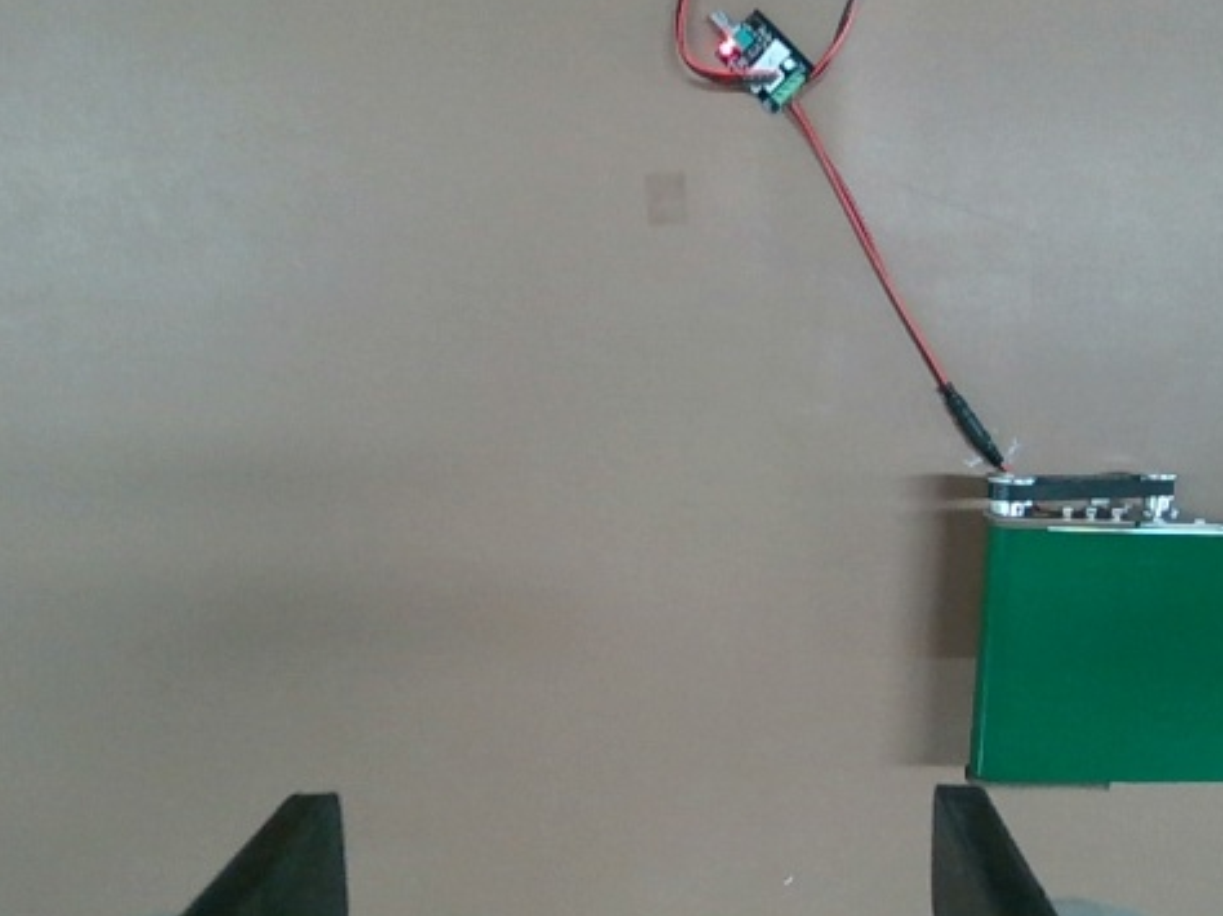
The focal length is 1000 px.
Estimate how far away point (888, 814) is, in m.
0.645
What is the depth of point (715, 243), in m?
0.594
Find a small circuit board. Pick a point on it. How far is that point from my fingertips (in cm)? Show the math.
Where the fingertips would meet: pixel (644, 812), depth ≈ 16.4 cm
Small circuit board: pixel (754, 47), depth ≈ 57.4 cm
Ahead = object depth − fingertip depth = 57.4 − 16.4 = 41.0 cm
Right of the fingertips ≈ 3.7 cm
Down from the fingertips ≈ -28.5 cm
Distance = √(ahead² + right² + down²) = √(41.0² + 3.7² + (-28.5)²) = 50.1 cm
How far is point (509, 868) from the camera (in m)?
0.635
